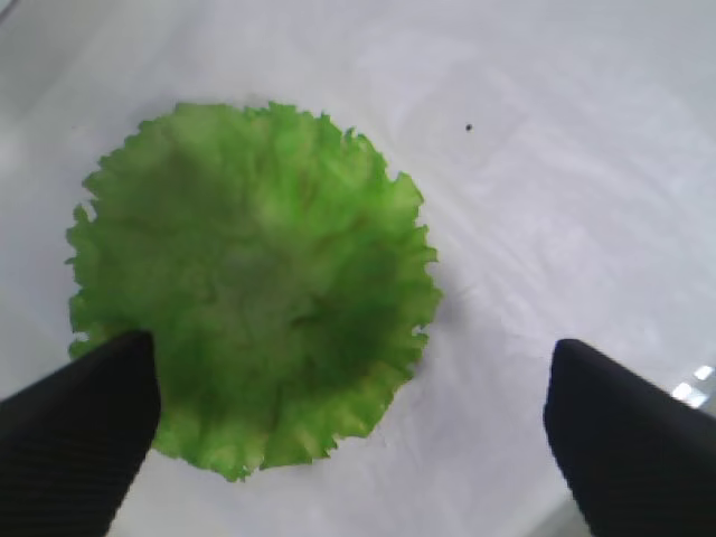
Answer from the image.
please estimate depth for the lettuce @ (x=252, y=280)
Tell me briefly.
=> It's roughly 6.7 inches from the lens.
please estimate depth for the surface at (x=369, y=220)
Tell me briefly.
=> It's roughly 6.5 inches from the lens.
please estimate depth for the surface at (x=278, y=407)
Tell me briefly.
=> It's roughly 6.7 inches from the lens.
